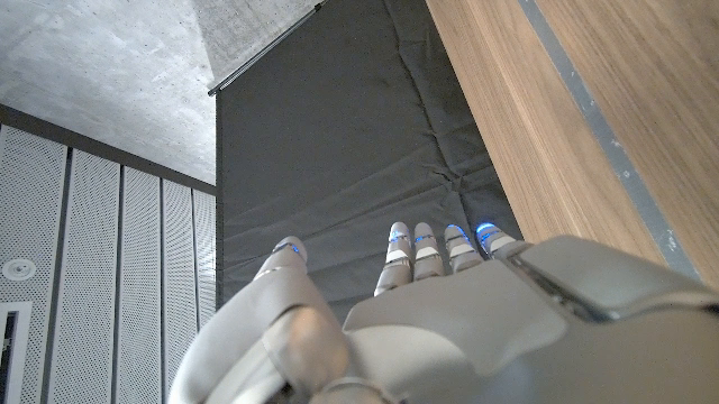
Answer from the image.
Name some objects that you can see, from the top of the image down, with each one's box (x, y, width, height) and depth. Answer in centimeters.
- wooden panel: [427, 0, 237, 263], 28.2 cm
- black fabric curtain: [217, 0, 303, 321], 73.1 cm
- white perforated panel: [48, 150, 71, 254], 101.1 cm
- white perforated panel: [116, 167, 46, 237], 117.5 cm
- white perforated panel: [163, 181, 34, 211], 147.9 cm
- white perforated panel: [193, 191, 23, 136], 197.2 cm

